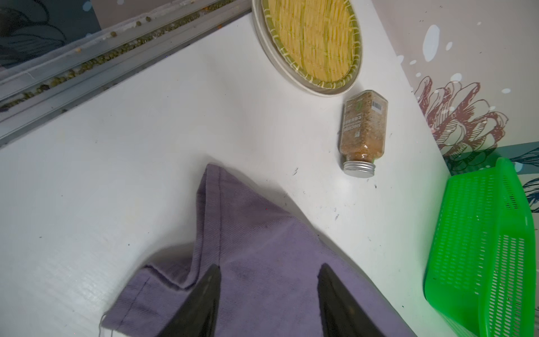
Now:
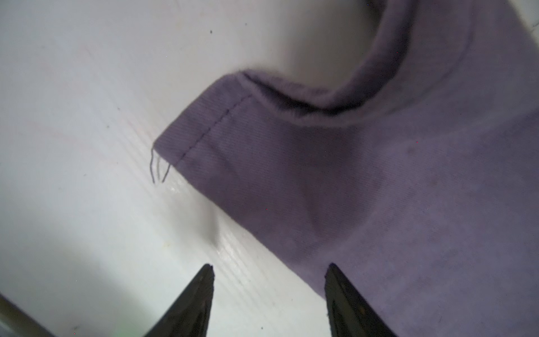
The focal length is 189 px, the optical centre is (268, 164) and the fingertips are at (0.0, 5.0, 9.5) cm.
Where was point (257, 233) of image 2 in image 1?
out of view
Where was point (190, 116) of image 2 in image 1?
[123, 298]
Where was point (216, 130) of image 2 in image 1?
[139, 297]
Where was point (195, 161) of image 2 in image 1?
[129, 321]
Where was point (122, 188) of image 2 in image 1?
out of view
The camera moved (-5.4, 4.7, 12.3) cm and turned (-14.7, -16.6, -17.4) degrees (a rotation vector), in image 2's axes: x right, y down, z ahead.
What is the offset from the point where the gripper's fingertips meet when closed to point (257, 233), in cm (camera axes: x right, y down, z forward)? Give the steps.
Match in image 1: out of view, so can't triangulate
Estimated depth ≈ 11.2 cm
Right of the camera ≈ -0.7 cm
Down from the camera ≈ 3.8 cm
Offset = (right, down, depth) − fingertips = (-0.7, 3.8, 11.2) − (0.0, 5.0, 9.5) = (-0.7, -1.2, 1.7) cm
Between the fingers? no
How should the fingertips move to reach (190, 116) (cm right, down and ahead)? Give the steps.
Match in image 1: (123, 298)
Lens distortion: small, but non-square pixels can throw off triangulation
Estimated depth ≈ 9.0 cm
Right of the camera = (x − centre x) × depth / focal length = (190 − 268) × 9.0 / 189 = -3.7 cm
Down from the camera = (y − centre y) × depth / focal length = (116 − 164) × 9.0 / 189 = -2.3 cm
Offset = (right, down, depth) − fingertips = (-3.7, -2.3, 9.0) − (0.0, 5.0, 9.5) = (-3.7, -7.3, -0.5) cm
Between the fingers? no
